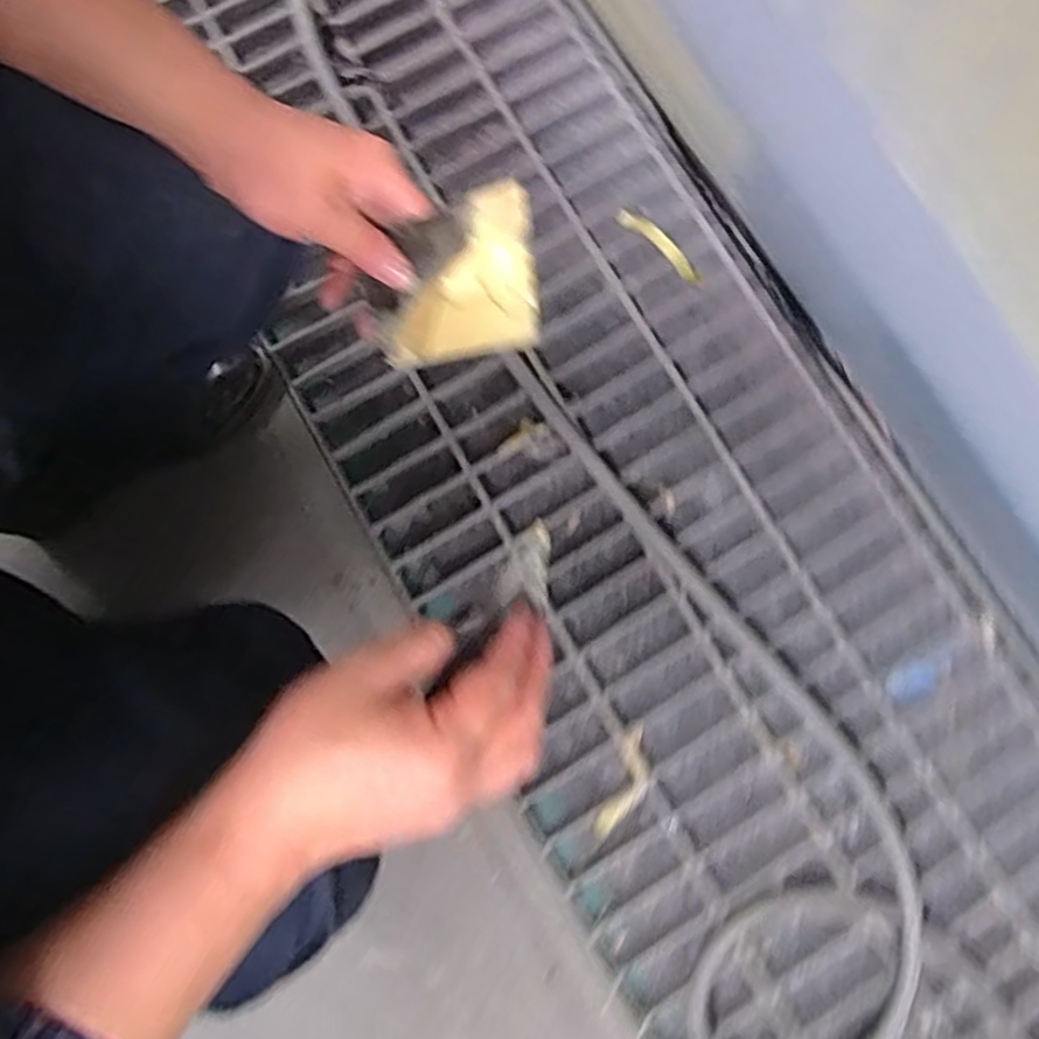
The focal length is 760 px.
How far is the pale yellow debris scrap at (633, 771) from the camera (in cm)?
68.9
